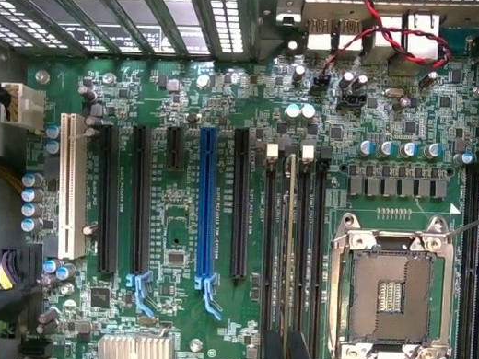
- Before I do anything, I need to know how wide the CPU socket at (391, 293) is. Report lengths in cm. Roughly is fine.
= 8
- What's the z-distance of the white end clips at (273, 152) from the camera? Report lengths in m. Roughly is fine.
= 0.21
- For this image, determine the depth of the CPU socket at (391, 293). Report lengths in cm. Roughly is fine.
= 23
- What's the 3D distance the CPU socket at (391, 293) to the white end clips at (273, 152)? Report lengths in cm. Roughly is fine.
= 12
